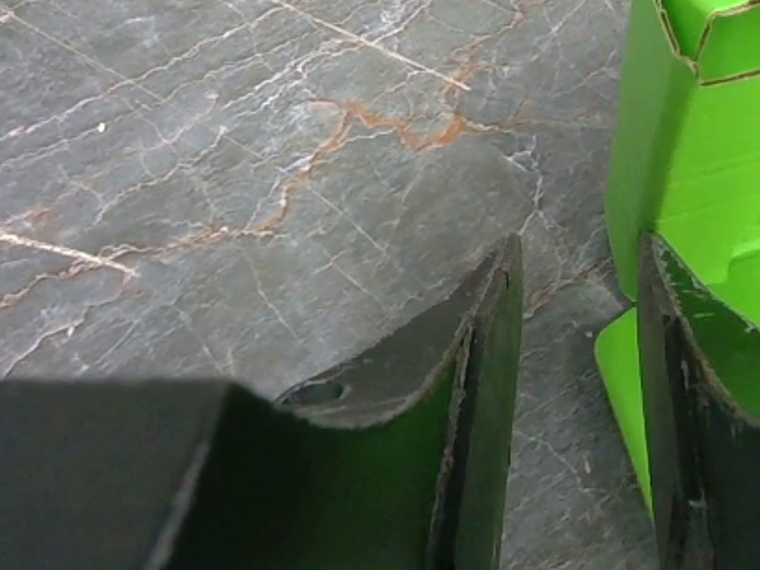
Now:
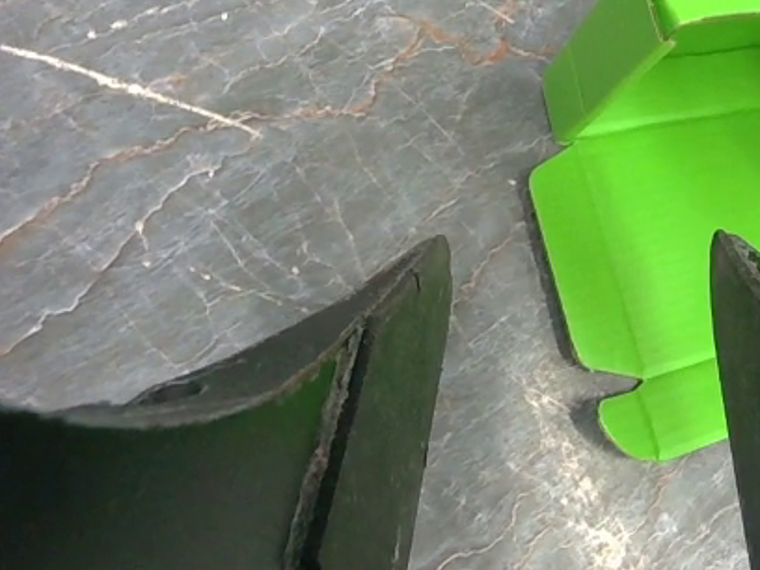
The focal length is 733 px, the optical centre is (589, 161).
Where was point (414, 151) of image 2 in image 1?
[336, 275]
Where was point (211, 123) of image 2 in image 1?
[75, 265]
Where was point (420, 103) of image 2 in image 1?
[344, 209]
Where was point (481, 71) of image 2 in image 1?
[427, 158]
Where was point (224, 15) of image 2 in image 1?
[102, 127]
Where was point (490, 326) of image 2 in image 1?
hidden
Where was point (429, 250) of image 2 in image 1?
on the gripper
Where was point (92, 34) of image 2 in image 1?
out of view
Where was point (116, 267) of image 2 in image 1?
out of view
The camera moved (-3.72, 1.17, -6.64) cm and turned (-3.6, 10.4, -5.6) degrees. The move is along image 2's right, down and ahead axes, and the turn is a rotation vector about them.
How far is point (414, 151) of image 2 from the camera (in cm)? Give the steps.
Same point in image 1: (336, 275)
Lens distortion: small
Corrected for the turn = (336, 275) rotated by (3.6, -10.4, 5.6) degrees = (169, 202)
Parallax in x = 169 - 414 = -245 px
Pixels from centre = 169 - 589 = -420 px
Depth = (focal length * move right - pixels from centre * move ahead) / parallax = (733 * (-3.72) - (-420) * (-6.64)) / (-245) = (-2726.76 - 2788.8) / (-245) = -5515.56 / (-245) = 22.5 cm
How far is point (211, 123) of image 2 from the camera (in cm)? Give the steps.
Same point in image 1: (75, 265)
Lens distortion: small
Corrected for the turn = (75, 265) rotated by (3.6, -10.4, 5.6) degrees = (-159, 166)
Parallax in x = -159 - 211 = -370 px
Pixels from centre = -159 - 589 = -748 px
Depth = (focal length * move right - pixels from centre * move ahead) / parallax = (733 * (-3.72) - (-748) * (-6.64)) / (-370) = (-2726.76 - 4966.72) / (-370) = -7693.48 / (-370) = 20.8 cm
